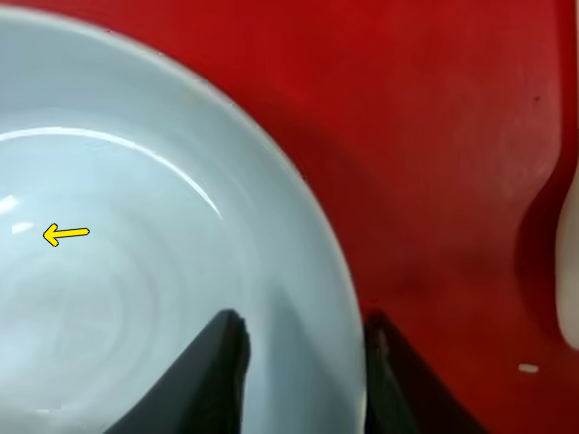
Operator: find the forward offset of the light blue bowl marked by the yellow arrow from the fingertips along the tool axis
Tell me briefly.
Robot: 2.2cm forward.
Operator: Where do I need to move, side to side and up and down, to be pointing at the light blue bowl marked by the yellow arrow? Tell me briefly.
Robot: Approximately 5.8cm to the left and 0.7cm up.
